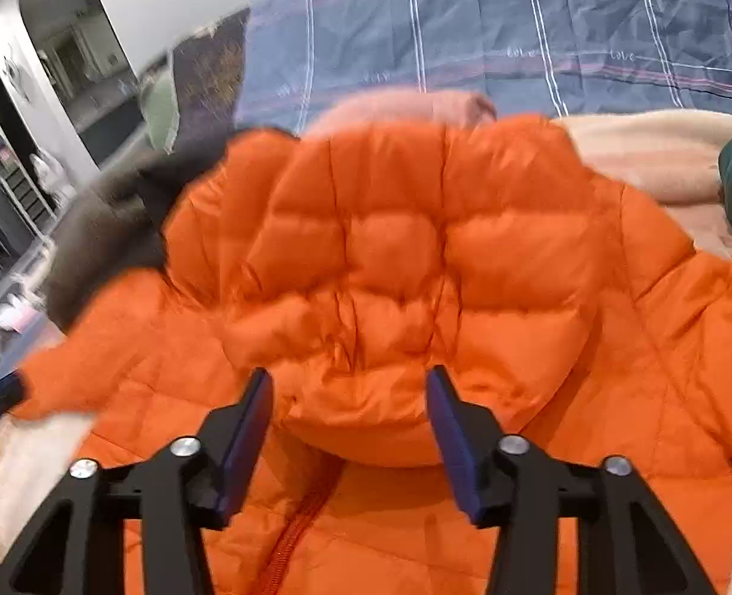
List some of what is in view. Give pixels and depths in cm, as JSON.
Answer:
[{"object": "cream blanket", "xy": [651, 155], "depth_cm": 35.7}, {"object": "blue plaid quilt", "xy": [508, 23], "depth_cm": 63.7}, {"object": "orange quilted puffer jacket", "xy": [417, 263], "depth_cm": 18.4}]

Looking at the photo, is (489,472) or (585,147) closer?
(489,472)

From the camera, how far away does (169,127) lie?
47.67 inches

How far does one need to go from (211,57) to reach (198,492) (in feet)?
4.536

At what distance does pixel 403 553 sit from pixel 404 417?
7.4 cm

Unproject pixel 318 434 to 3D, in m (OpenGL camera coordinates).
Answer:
(-0.021, -0.062, -0.159)

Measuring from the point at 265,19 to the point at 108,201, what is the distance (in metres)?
0.902

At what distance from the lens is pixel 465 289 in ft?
0.604

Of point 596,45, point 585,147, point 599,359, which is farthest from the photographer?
point 596,45

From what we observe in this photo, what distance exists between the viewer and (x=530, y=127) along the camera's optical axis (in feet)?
0.581

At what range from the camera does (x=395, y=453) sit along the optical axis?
0.518ft

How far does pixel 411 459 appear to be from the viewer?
16.0 centimetres

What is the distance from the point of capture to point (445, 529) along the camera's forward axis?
0.494ft

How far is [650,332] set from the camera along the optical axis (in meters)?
0.170

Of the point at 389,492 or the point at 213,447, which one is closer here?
the point at 213,447

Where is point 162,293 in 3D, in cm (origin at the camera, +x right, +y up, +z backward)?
(-20.3, 0.2, -33.0)

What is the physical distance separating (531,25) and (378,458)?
0.915 meters

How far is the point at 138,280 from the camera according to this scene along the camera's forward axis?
35.4 cm
